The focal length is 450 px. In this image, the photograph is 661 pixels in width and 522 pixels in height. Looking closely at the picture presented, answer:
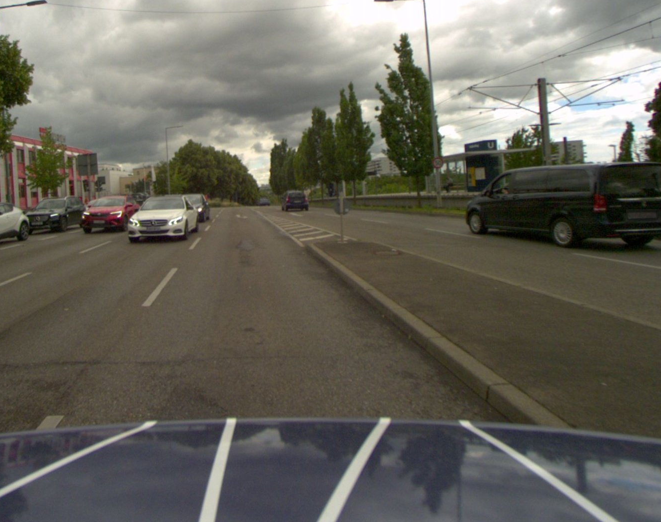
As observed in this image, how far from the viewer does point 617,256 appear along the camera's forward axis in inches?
406

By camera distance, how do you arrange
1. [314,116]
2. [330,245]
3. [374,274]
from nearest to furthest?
[374,274] < [330,245] < [314,116]

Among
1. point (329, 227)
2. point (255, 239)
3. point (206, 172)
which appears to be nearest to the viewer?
point (255, 239)

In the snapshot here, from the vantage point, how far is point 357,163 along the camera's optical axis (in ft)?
121

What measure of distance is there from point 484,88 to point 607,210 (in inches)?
757

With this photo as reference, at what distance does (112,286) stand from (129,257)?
3621 mm

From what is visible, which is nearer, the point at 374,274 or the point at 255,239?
the point at 374,274

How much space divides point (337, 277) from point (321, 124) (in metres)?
41.8

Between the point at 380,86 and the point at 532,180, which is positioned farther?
the point at 380,86

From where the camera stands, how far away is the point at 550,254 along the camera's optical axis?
11395 mm

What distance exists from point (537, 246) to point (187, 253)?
8.81m

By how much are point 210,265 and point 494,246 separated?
283 inches

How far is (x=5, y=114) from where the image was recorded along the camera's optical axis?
16.8m

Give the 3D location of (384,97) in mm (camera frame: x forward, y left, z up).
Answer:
(28139, -3158, 10082)

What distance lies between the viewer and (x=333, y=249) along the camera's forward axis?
37.1 feet

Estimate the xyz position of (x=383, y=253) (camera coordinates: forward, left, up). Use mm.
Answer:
(10707, -1072, 215)

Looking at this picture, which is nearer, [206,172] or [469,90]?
[469,90]

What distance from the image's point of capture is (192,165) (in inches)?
2760

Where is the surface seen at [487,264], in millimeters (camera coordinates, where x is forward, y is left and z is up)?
(10145, -2994, -6)

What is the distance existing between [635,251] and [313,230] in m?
9.54

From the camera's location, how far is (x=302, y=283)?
811 centimetres

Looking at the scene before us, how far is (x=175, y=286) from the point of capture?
783 cm

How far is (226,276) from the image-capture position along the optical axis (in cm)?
869
